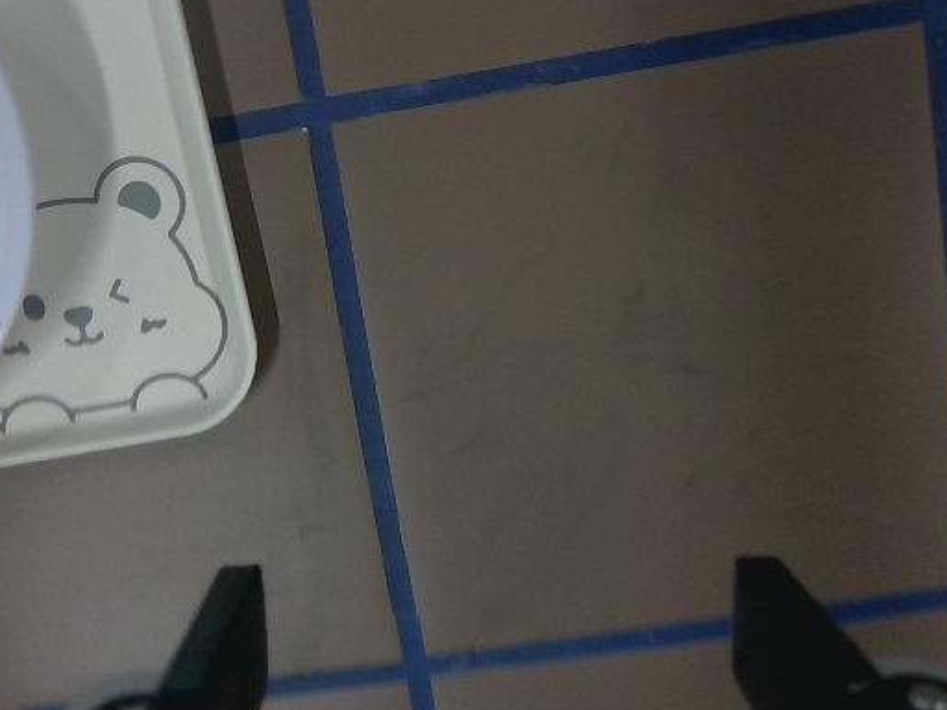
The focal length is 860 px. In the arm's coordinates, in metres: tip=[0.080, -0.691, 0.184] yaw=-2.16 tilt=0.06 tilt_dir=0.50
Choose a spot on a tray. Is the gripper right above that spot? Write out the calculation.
Tray: pixel (128, 346)
Spot straight below the gripper: (486, 391)
Error right in the image: about -0.144 m
Error up in the image: about 0.021 m
Image right, in the arm's axes = (cos(yaw), sin(yaw)) = (cos(-2.16), sin(-2.16)) = (-0.556, -0.831)
Image up, in the arm's axes = (-sin(yaw), cos(yaw)) = (0.831, -0.556)
Move = error right * image right + error up * image up = -0.144 * (-0.556, -0.831) + 0.021 * (0.831, -0.556) = (0.098, 0.108) m
New position = tip + move = (0.080, -0.691) + (0.098, 0.108) = (0.178, -0.583) m
Length of the move = sqrt(0.098^2 + 0.108^2) = 0.146 m
Lined up (within 0.02 m)? 0.146 >= 0.02, so no
